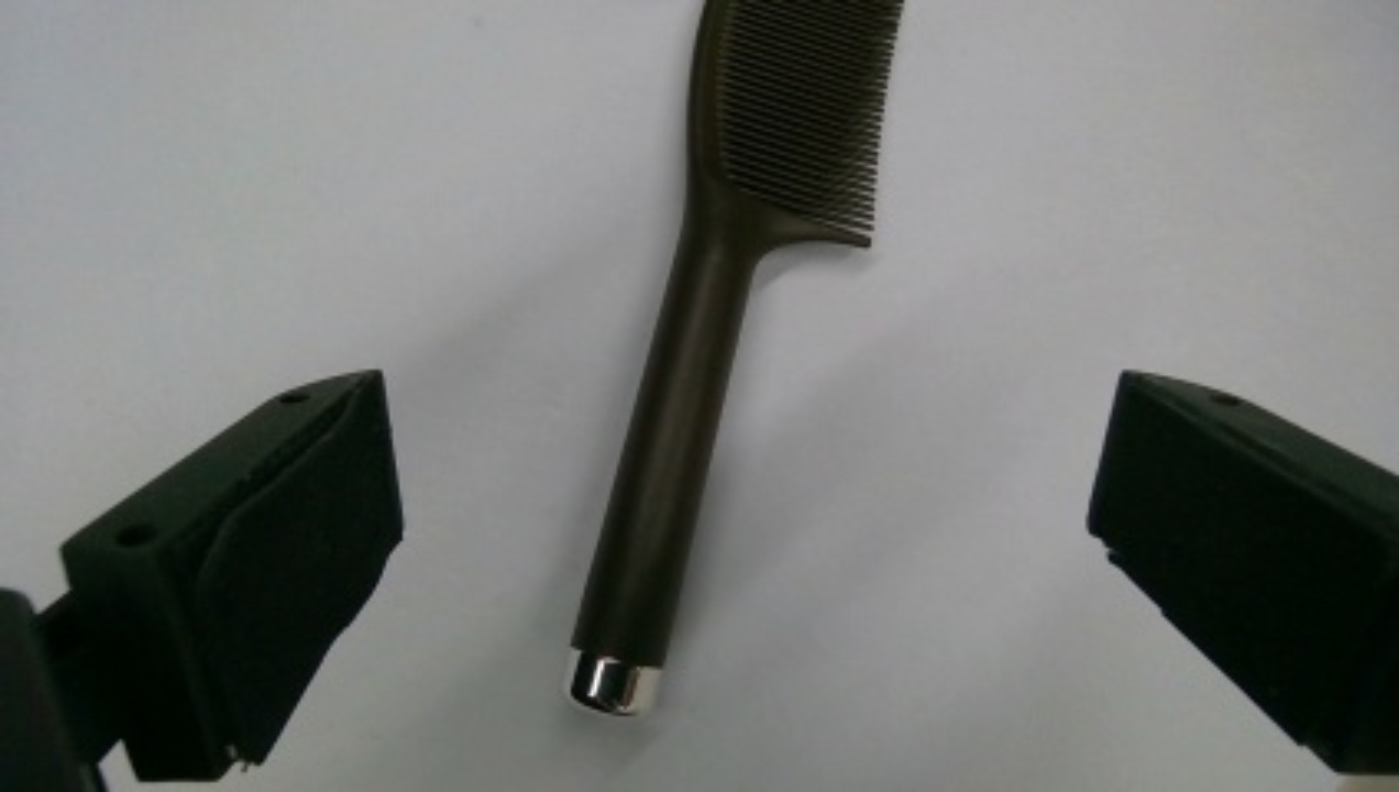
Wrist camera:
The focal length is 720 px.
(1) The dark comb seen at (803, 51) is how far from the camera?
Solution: 18.8 cm
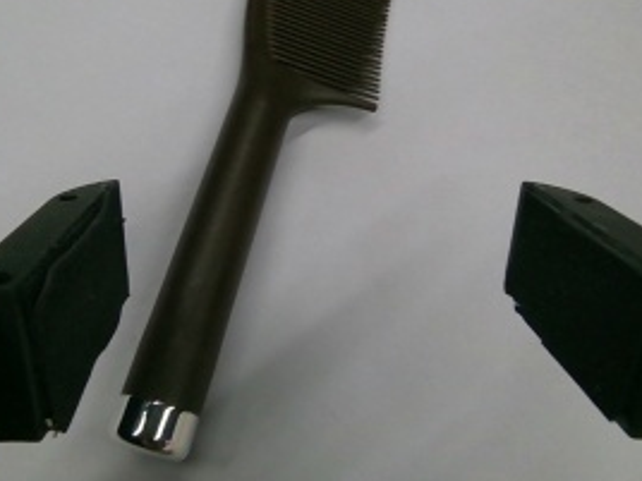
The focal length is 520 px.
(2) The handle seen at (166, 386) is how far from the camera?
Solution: 11.5 cm
